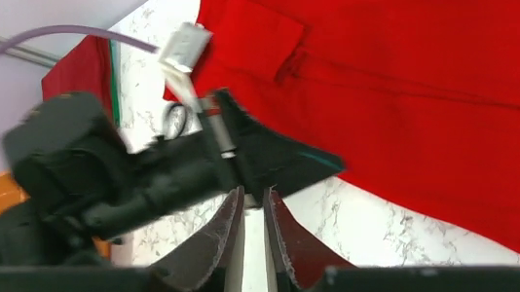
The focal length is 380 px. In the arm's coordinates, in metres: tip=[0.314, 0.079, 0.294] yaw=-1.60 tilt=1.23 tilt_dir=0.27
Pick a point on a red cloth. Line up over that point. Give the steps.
Red cloth: pixel (431, 83)
Spot straight below the gripper: (440, 223)
Error right in the picture ≈ 0.010 m (measured in the arm's xy plane; from this camera angle, the point appears left of the landing spot)
Error up in the picture ≈ 0.138 m
Picture right, in the arm's axes = (cos(yaw), sin(yaw)) = (cos(-1.60), sin(-1.60)) = (-0.029, -1.000)
Picture up, in the arm's axes = (-sin(yaw), cos(yaw)) = (1.000, -0.029)
Move = error right * picture right + error up * picture up = 0.010 * (-0.029, -1.000) + 0.138 * (1.000, -0.029) = (0.138, -0.014) m
Target = tip + move = (0.314, 0.079) + (0.138, -0.014) = (0.452, 0.065) m
Distance to move = sqrt(0.138^2 + (-0.014)^2) = 0.139 m
Lined up already (within 0.02 m)? 0.139 >= 0.02, so no
